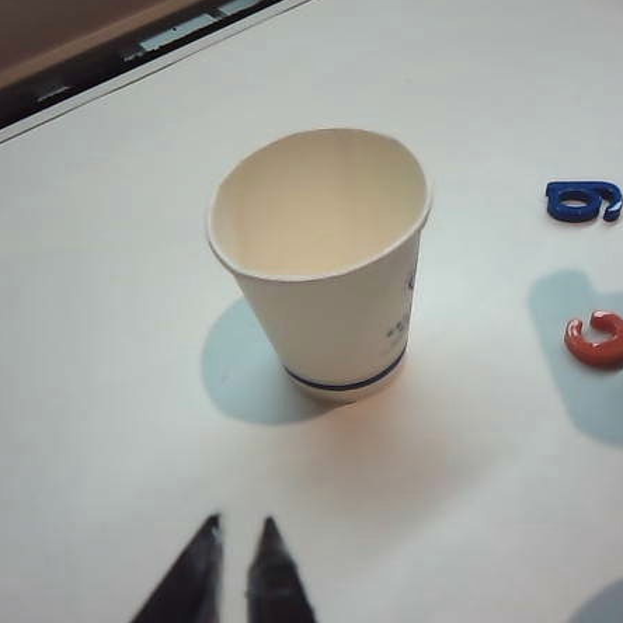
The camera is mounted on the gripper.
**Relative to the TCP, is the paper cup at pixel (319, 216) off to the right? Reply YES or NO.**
YES.

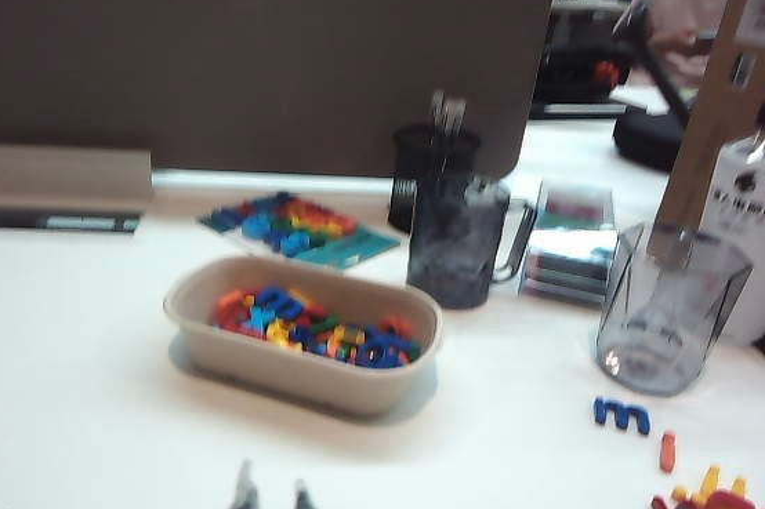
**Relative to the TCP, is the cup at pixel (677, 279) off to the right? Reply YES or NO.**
YES.

